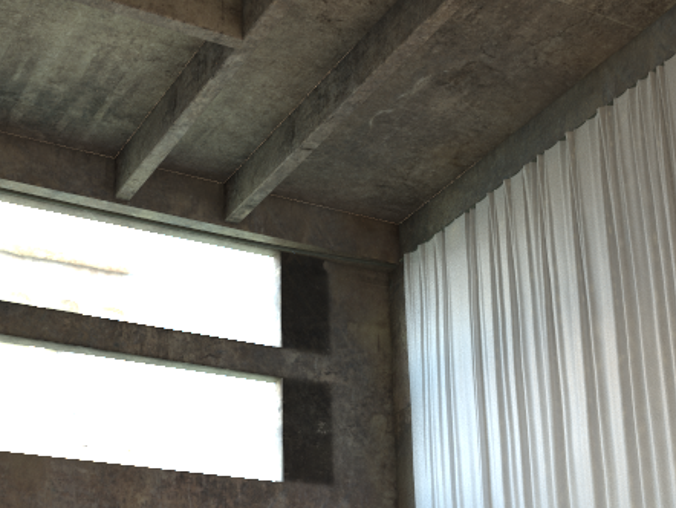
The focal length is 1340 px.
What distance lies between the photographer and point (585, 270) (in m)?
14.4

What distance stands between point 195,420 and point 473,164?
1105 inches

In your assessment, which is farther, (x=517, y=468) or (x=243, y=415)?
(x=243, y=415)

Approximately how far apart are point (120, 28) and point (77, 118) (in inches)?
75.5

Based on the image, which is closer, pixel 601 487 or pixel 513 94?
pixel 601 487

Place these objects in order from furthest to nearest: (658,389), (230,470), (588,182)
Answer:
(230,470) → (588,182) → (658,389)

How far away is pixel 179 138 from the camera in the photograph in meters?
15.4

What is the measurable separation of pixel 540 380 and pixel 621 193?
7.31ft

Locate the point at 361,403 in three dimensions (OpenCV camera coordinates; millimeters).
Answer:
(307, 1951, 17561)

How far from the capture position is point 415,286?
1756 cm

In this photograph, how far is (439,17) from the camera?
43.7ft

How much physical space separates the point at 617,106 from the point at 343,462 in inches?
228

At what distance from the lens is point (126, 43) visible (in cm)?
1467

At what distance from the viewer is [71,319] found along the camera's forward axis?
52.8 ft

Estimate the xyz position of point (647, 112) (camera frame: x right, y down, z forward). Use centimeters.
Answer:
(318, -145, 1387)

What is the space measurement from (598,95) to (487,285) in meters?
2.58

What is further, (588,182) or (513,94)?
(513,94)

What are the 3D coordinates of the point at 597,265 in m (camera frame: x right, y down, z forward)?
(2.74, 0.12, 14.15)

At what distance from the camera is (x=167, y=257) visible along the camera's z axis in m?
44.9

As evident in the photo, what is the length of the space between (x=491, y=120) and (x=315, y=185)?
2645 millimetres

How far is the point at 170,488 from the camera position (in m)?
15.8

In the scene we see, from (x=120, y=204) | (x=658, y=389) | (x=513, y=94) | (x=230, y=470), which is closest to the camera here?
(x=658, y=389)

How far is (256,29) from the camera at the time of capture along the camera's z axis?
13.5m
